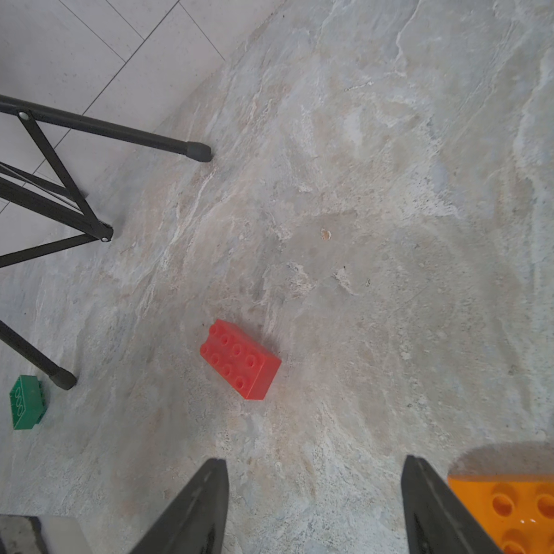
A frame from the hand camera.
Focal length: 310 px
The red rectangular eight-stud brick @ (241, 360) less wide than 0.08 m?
yep
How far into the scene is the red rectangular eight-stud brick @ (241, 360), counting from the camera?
about 0.229 m
